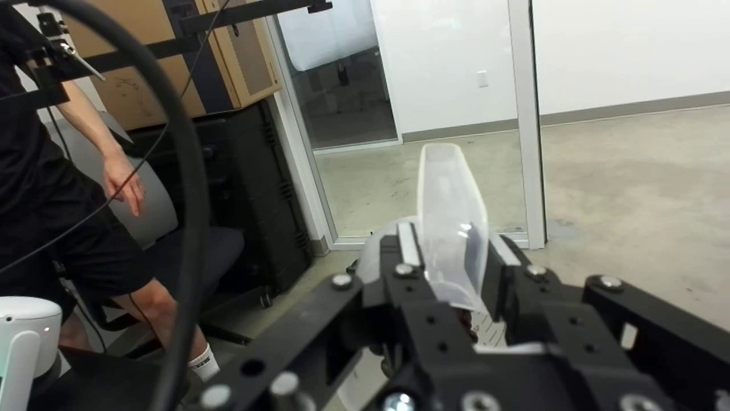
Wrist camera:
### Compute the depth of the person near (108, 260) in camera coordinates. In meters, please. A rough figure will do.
Approximately 1.19 m.

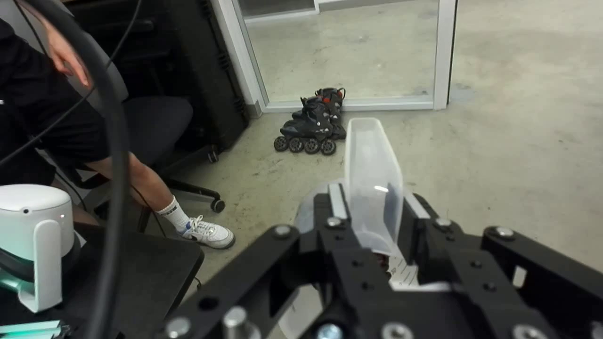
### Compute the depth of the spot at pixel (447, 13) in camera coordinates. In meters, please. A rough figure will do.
Approximately 1.65 m.

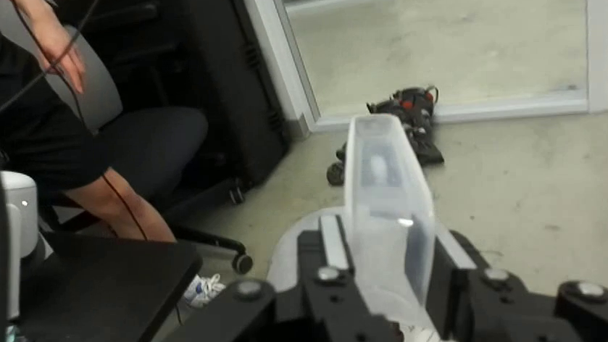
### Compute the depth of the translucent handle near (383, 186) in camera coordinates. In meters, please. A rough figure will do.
Approximately 0.17 m.

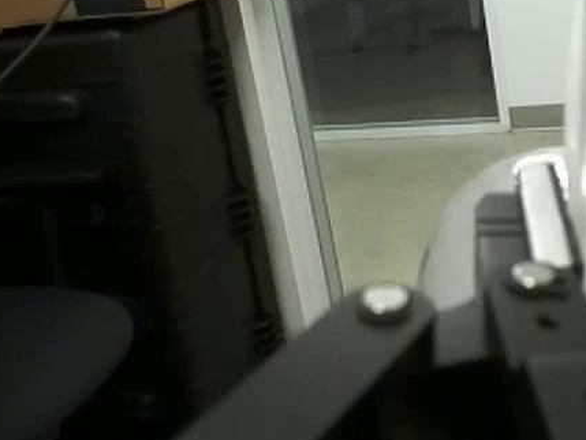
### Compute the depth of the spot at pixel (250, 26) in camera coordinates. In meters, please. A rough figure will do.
Approximately 2.20 m.

